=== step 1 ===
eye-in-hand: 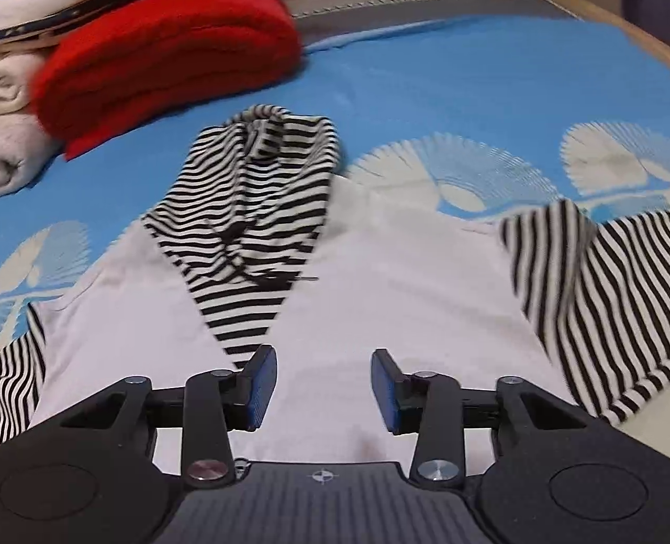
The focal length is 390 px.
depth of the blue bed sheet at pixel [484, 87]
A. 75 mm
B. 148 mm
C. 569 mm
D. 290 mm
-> C.
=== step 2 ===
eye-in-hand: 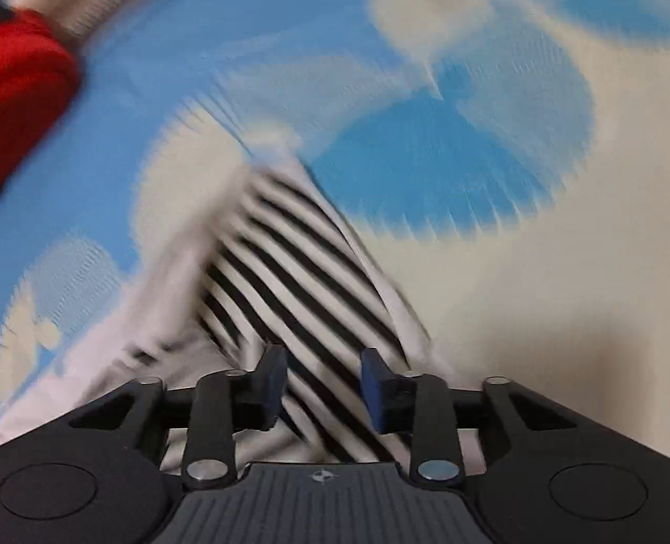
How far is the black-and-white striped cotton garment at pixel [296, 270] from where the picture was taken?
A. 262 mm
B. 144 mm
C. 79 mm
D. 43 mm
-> A.
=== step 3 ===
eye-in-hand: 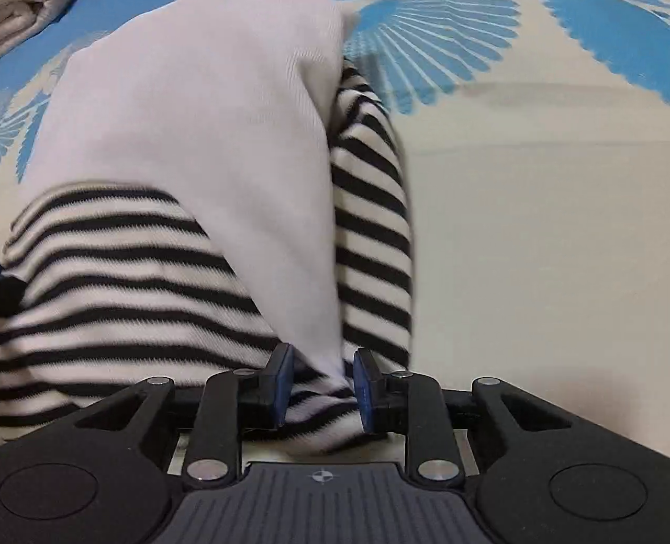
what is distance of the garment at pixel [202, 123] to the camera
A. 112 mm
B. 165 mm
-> B.
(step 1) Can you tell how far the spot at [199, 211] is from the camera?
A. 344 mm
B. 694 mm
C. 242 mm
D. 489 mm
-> D.
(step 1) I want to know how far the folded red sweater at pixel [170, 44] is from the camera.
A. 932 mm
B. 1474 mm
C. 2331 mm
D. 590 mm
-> D.
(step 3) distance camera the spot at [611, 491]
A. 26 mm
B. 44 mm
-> B.
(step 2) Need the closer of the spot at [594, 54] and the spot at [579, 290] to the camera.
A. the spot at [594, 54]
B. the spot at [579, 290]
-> B.
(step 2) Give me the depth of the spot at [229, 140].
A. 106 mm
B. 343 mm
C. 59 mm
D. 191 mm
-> B.
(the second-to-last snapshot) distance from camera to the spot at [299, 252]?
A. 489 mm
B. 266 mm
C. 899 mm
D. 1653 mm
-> B.
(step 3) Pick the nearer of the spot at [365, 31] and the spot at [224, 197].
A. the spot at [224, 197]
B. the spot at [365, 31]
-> A.
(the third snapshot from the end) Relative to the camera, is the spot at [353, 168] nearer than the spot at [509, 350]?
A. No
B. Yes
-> A.
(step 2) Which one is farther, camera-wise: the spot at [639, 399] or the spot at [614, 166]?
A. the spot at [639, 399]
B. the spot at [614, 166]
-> B.
